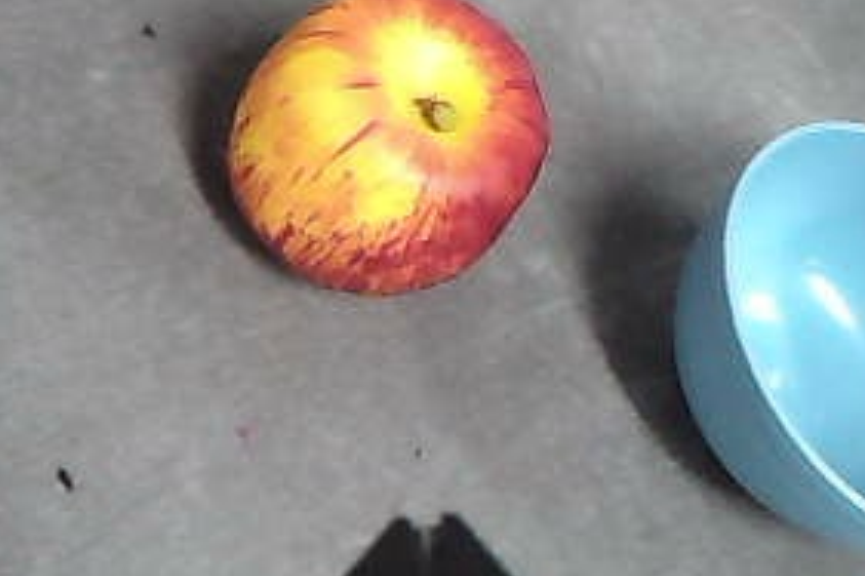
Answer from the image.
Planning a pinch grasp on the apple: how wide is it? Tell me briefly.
7.1 cm or so.

